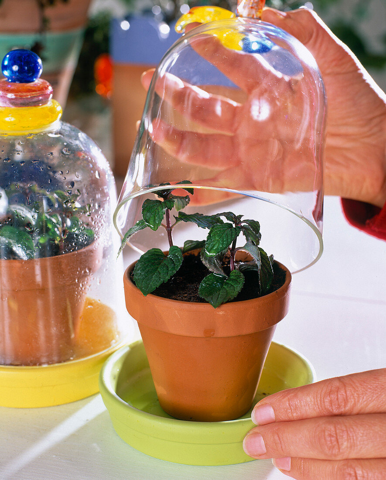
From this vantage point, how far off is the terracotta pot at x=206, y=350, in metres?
0.429 metres
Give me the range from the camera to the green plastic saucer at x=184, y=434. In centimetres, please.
42.1 centimetres
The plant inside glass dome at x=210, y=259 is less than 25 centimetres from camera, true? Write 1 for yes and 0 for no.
0
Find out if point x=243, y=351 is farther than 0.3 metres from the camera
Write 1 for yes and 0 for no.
1
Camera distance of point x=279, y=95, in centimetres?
46.2 centimetres
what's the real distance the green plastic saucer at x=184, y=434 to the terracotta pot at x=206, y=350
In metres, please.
0.047 metres
